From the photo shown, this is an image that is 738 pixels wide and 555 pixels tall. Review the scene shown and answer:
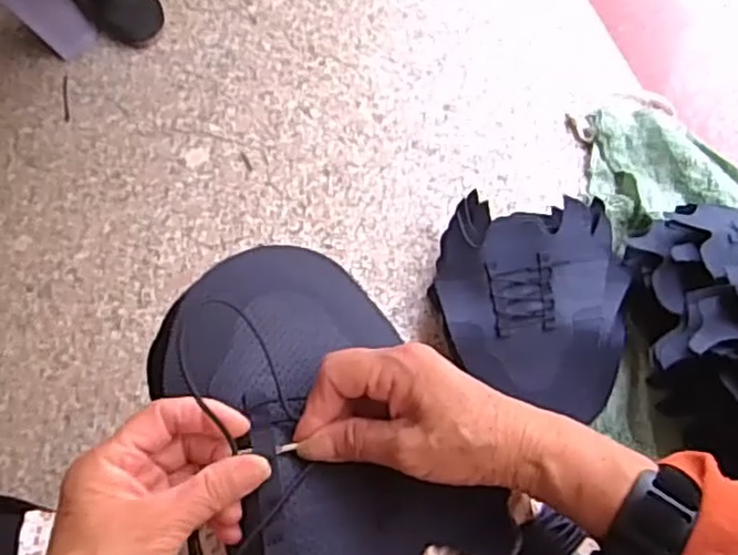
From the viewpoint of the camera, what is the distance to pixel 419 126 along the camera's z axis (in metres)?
1.012

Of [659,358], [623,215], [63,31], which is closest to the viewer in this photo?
[659,358]

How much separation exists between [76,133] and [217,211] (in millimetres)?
263

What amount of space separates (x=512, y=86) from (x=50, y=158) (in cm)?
67.6

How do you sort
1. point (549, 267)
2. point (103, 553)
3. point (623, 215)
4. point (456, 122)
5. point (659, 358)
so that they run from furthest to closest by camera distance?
point (456, 122), point (623, 215), point (549, 267), point (659, 358), point (103, 553)

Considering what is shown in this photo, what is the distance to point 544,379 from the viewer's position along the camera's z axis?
786mm

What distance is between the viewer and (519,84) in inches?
40.57

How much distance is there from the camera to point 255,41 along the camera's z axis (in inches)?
43.81

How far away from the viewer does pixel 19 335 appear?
967mm

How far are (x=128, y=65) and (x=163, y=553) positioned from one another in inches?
36.80

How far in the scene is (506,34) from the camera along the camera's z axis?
3.500 ft

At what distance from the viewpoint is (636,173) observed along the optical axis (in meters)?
0.925

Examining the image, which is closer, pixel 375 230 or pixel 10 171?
pixel 375 230

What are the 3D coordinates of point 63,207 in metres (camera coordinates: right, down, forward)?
(-0.415, -0.099, 1.036)

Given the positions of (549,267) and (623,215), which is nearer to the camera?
(549,267)

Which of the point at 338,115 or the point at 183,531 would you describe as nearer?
the point at 183,531

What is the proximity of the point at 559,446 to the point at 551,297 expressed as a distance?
0.455 metres

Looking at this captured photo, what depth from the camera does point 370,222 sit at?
95.7cm

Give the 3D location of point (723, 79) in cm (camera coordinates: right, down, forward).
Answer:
(52.7, -29.5, 99.3)

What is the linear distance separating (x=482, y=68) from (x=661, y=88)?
0.878 feet

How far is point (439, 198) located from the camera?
3.136 feet

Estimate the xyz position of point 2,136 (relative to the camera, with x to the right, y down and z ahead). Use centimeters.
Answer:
(-52.8, -20.9, 110.3)

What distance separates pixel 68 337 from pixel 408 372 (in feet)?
2.318
